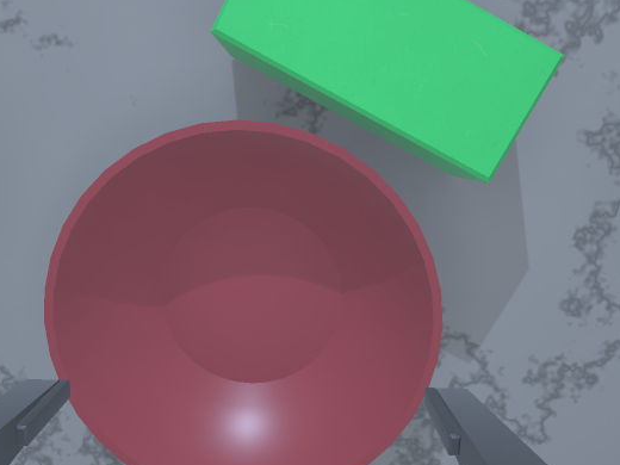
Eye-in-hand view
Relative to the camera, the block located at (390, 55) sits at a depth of one hundred fifty-seven millimetres.
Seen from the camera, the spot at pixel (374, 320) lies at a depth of two hundred two millimetres.
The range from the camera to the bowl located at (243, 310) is two hundred eleven millimetres.
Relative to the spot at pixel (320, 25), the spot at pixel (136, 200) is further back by thirty-one millimetres.
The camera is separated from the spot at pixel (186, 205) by one hundred ninety-nine millimetres.
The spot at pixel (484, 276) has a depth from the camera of two hundred thirteen millimetres.
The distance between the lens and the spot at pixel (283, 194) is one hundred ninety-nine millimetres.
